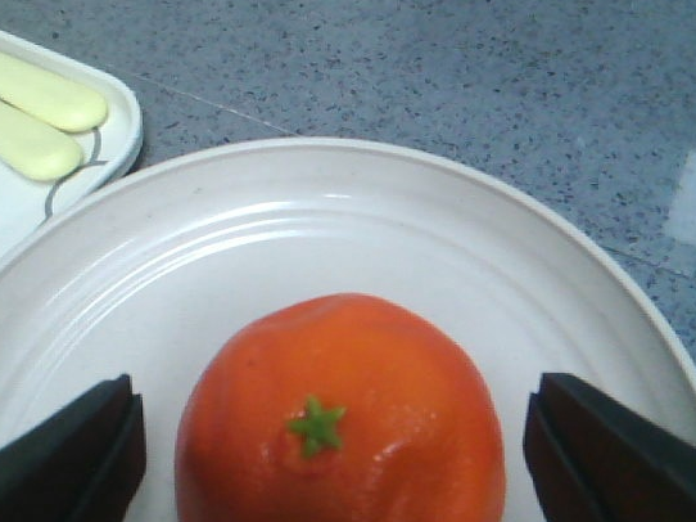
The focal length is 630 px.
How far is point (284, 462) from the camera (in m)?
0.11
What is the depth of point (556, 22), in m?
0.27
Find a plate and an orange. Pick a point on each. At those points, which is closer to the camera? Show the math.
Plate: at (307, 235), depth ~ 20.0 cm
Orange: at (338, 493), depth ~ 10.8 cm
Depths: 10.8 < 20.0
Closer to the camera: orange
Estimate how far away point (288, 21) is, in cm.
27.7
